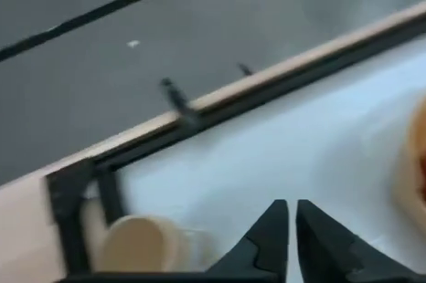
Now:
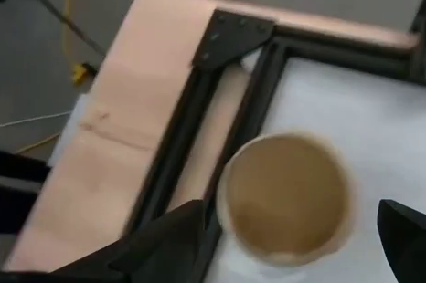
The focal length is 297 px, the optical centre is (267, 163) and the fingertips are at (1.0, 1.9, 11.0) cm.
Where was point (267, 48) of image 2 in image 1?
[99, 175]
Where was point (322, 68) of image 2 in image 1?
[142, 162]
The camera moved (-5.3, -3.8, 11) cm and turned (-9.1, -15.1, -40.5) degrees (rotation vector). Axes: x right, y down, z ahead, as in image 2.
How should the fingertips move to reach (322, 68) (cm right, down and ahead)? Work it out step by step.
Same point in image 1: (142, 162)
Lens distortion: small
Corrected for the turn = (142, 162) rotated by (9.1, 15.1, 40.5) degrees = (263, 67)
Parallax in x = 263 - 322 = -59 px
Pixels from centre = 263 - 267 = -4 px
Depth = (focal length * move right - pixels from centre * move ahead) / parallax = (297 * (-5.3) - (-4) * 11) / (-59) = (-1574.1 - (-44)) / (-59) = -1530.1 / (-59) = 25.9 cm
Right of the camera = (x - centre x) * depth / focal length = (322 - 267) * 25.9 / 297 = 4.8 cm
Down from the camera = (y - centre y) * depth / focal length = (68 - 163) * 25.9 / 297 = -8.3 cm
From the fingertips = (right, down, depth) - fingertips = (4.8, -8.3, 25.9) - (1.0, 1.9, 11.0) = (3.8, -10.2, 14.9) cm
Between the fingers? no
